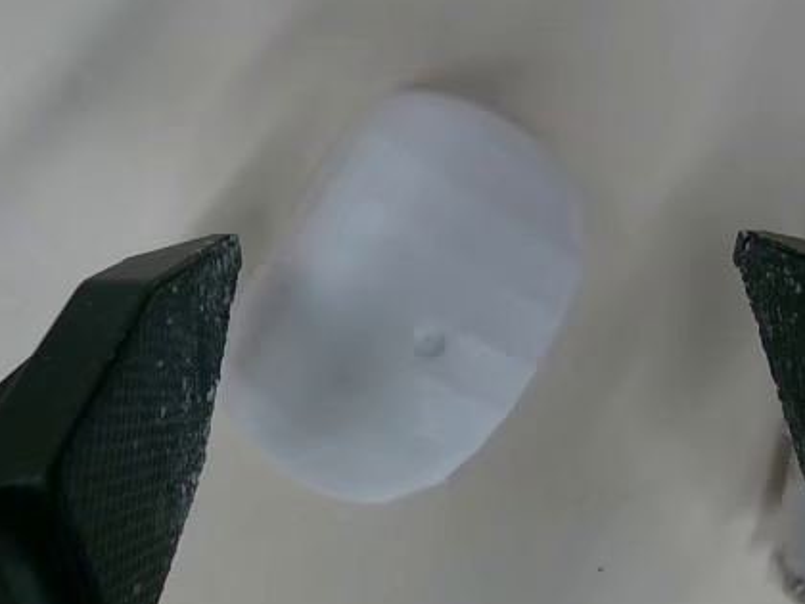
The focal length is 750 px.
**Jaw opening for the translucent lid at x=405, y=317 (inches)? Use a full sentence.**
Side to side, the width of the translucent lid at x=405, y=317 is about 1.5 in.

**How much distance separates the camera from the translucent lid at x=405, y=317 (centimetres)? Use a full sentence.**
Seen from the camera, the translucent lid at x=405, y=317 lies at a depth of 10.0 cm.

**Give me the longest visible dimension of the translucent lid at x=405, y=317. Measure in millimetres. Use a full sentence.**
Based on the photo, the length of the translucent lid at x=405, y=317 is estimated at 58 mm.

